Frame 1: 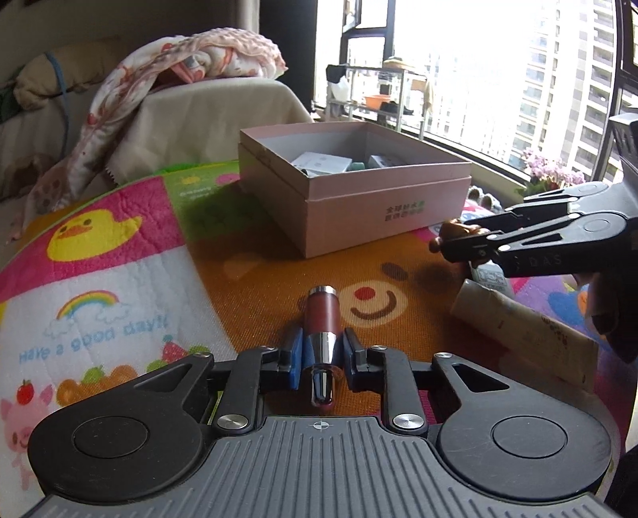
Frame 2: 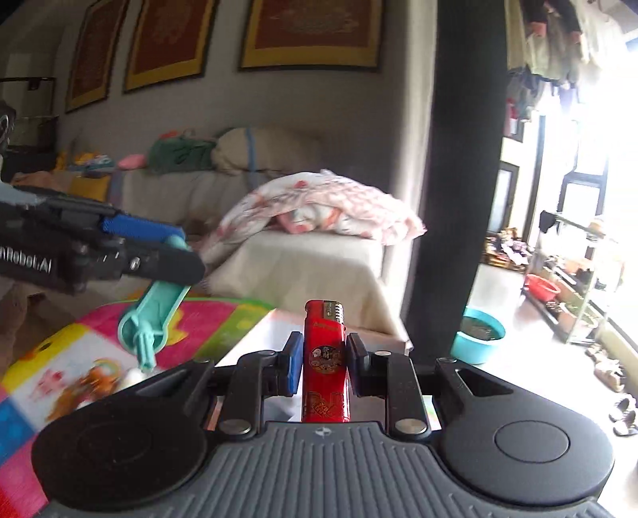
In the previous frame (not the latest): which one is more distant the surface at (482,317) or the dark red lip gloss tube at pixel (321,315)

the surface at (482,317)

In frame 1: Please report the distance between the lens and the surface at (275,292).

0.206 m

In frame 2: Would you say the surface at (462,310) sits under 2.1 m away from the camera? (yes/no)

yes

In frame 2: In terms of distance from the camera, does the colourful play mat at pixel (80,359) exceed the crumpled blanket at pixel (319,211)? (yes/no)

no

